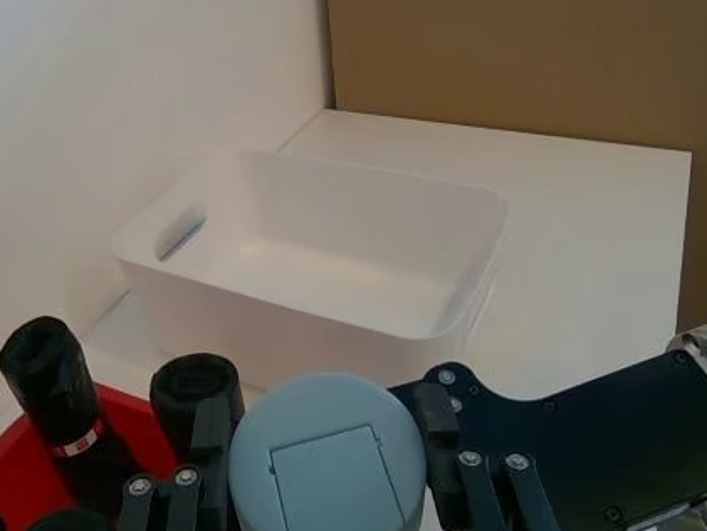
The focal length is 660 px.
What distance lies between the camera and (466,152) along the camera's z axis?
2.820 ft

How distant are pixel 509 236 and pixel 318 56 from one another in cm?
42.3

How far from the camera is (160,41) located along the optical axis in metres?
0.638

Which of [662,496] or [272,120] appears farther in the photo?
[272,120]

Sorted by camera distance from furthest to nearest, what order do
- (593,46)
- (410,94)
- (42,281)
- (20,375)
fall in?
(410,94) → (593,46) → (42,281) → (20,375)

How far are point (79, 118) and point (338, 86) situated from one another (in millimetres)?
481

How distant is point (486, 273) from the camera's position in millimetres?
523

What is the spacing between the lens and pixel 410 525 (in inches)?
6.65

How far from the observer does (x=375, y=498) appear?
16.7cm

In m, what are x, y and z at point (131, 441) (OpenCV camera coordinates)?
(-0.159, 0.125, 0.474)

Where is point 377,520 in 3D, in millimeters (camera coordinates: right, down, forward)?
(5, 61, 166)

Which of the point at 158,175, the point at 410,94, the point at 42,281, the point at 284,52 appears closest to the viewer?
the point at 42,281

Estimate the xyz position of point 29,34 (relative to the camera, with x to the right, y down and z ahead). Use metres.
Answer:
(-0.260, -0.184, 0.495)

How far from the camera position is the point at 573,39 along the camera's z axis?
804 millimetres

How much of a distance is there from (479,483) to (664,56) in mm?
761

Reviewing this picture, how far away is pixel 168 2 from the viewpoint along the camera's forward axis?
2.095 feet

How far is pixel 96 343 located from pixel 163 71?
10.99 inches

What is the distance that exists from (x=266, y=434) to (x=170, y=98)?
57.0cm

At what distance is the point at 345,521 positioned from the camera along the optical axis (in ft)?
0.545

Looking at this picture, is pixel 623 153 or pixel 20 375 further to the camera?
pixel 623 153

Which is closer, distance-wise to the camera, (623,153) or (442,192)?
(442,192)

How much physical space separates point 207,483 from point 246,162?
52.4 centimetres

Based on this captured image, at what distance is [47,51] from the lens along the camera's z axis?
1.688ft
